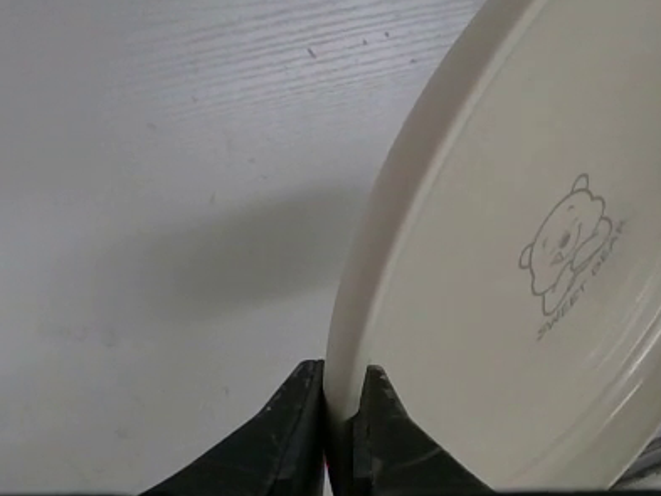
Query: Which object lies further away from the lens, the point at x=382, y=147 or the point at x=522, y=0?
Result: the point at x=382, y=147
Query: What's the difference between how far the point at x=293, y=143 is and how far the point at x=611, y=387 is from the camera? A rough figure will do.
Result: 13 centimeters
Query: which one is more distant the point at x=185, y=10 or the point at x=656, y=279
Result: the point at x=185, y=10
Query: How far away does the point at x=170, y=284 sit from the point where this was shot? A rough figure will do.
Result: 33 centimeters
